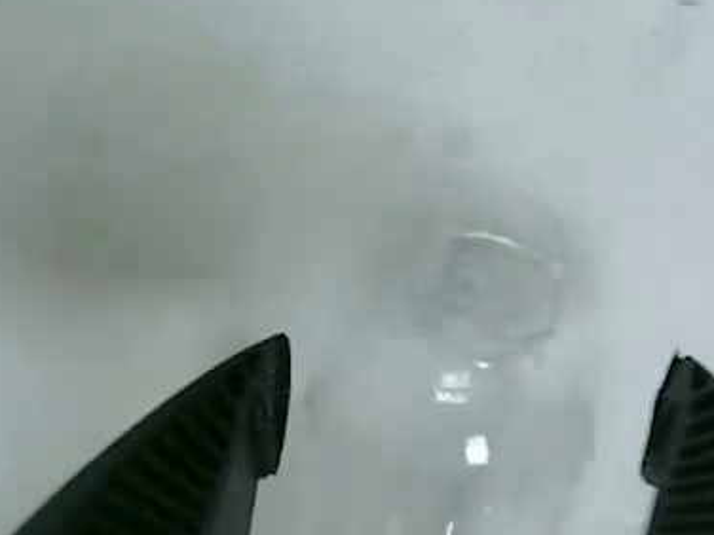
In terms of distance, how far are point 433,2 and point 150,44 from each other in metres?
0.04

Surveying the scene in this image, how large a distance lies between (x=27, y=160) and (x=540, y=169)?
0.08 meters

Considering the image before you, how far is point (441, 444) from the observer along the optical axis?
0.479ft

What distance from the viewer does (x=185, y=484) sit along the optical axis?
0.10m

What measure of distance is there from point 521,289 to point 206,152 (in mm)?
52

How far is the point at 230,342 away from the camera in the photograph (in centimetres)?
13.9

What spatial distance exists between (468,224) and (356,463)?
0.05 meters

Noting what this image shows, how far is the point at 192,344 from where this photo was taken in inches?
5.49

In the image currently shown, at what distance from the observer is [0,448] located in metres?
0.15

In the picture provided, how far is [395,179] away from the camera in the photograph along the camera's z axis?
12.7 centimetres

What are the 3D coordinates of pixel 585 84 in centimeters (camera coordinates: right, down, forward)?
(3.2, -2.6, 12.0)

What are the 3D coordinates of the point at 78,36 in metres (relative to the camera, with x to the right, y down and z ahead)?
(-0.039, -0.032, 0.120)

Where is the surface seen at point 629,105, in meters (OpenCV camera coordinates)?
(0.038, -0.023, 0.121)

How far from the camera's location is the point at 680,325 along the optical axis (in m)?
0.13

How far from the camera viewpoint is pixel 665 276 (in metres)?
0.13

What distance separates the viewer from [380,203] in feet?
0.42
